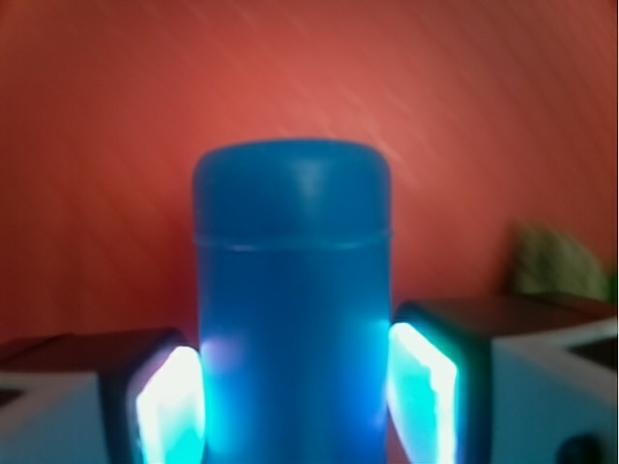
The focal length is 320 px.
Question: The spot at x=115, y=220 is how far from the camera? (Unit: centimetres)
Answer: Roughly 9.5 cm.

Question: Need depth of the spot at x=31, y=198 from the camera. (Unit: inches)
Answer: Depth: 3.7 in.

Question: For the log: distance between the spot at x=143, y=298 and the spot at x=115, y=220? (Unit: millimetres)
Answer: The distance is about 25 mm.

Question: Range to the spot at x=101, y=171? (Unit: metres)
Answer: Roughly 0.094 m.

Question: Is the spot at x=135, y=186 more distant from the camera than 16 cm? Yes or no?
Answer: No.

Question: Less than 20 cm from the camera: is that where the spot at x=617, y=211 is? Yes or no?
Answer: Yes.

